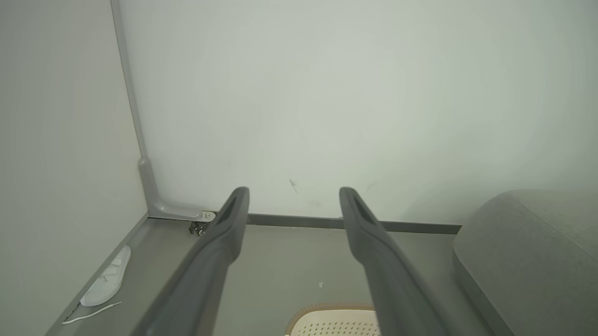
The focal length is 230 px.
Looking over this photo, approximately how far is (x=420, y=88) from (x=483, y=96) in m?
0.18

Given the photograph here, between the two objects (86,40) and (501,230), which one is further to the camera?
(501,230)

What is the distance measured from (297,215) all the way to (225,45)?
55.4cm

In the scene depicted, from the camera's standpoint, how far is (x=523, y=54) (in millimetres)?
557

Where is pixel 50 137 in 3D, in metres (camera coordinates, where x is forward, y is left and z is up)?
(0.371, 0.429, 0.044)

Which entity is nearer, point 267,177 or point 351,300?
point 351,300

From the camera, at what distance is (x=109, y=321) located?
1.571ft

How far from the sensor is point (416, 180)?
742 millimetres

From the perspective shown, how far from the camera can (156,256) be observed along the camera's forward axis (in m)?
0.64

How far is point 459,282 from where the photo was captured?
0.64 meters

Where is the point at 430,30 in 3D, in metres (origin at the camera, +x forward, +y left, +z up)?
(0.536, -0.316, 0.319)

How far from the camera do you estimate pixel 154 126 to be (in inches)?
24.59

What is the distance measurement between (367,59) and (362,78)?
0.04 m

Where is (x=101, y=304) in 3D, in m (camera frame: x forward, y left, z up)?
(0.503, 0.458, -0.330)

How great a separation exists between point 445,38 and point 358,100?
0.825 feet

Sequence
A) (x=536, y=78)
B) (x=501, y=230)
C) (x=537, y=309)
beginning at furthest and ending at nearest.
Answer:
(x=536, y=78), (x=501, y=230), (x=537, y=309)

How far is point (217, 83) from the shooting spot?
0.58 meters

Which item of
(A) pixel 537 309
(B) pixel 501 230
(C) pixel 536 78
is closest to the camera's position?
(A) pixel 537 309

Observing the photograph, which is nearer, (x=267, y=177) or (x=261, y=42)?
(x=261, y=42)

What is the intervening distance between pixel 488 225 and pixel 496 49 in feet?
1.45

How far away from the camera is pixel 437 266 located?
711 millimetres

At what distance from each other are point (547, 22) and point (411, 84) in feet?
1.18

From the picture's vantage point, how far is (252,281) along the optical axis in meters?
0.61
